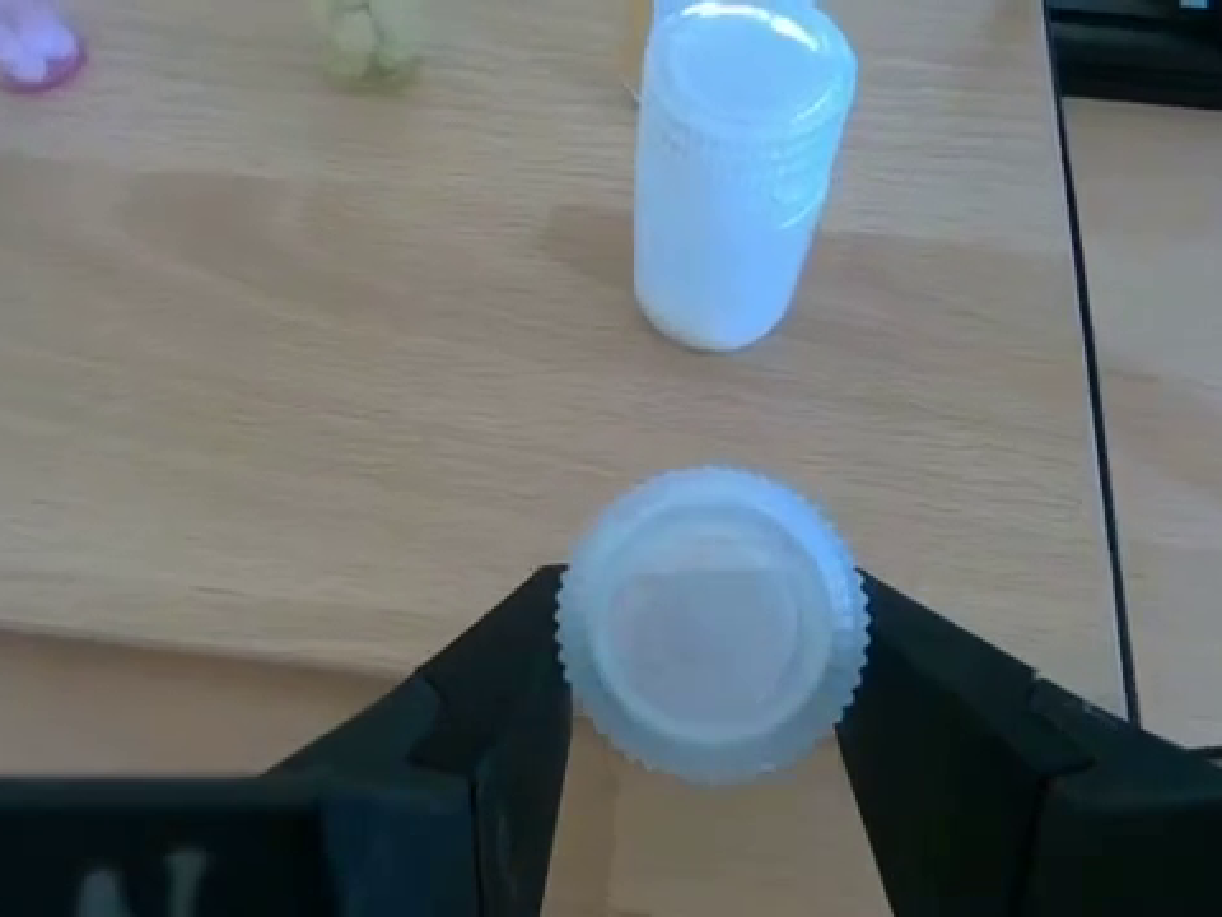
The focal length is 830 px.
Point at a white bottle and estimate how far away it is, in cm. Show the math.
Pixel: (709, 620)
Opposite edges: (600, 514), (824, 737)
Apparent span = sqrt((824 - 600)**2 + (737 - 514)**2) = 316 px
True span ~ 3.3 cm
Depth = focal length * true span / apparent span = 830 * 3.3 / 316 = 8.7 cm
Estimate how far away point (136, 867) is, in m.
0.04
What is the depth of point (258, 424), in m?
0.16
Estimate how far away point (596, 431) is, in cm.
16.2
